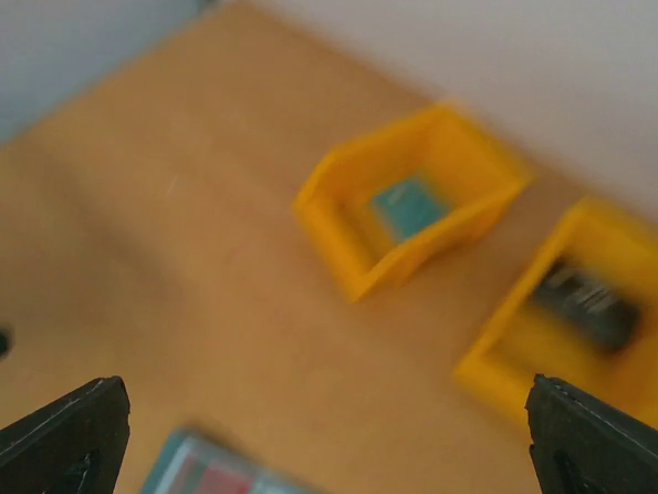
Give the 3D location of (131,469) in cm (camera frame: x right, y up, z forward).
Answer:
(-15.7, -17.6, 34.1)

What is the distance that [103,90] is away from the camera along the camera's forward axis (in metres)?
0.55

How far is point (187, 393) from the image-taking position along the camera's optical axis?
0.37 meters

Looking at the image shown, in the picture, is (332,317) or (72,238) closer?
(332,317)

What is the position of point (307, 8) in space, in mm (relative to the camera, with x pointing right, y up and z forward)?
(-28, 321, 581)

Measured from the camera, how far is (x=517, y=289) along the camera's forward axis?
0.34 meters

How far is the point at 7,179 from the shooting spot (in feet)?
1.56

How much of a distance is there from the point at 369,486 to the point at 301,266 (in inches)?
7.92

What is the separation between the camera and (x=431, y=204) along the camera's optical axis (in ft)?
1.52

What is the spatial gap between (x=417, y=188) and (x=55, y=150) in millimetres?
418

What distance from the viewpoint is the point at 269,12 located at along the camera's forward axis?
2.065ft

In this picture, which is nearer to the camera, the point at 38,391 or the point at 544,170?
the point at 38,391

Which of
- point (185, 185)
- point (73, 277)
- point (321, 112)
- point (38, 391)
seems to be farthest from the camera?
point (321, 112)

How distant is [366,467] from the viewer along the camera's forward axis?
1.130 feet

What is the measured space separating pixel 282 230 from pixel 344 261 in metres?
0.09

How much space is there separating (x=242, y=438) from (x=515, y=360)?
9.65 inches

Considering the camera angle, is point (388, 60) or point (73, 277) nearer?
point (73, 277)

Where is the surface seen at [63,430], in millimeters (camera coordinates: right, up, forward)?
(-45, -31, 72)

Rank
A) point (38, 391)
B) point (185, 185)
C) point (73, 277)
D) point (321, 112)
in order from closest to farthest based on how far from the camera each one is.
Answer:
1. point (38, 391)
2. point (73, 277)
3. point (185, 185)
4. point (321, 112)

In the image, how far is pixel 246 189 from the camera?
1.560ft

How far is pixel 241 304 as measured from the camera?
0.41 metres

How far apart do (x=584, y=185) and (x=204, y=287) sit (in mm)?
425

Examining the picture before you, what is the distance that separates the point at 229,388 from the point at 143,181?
252 millimetres
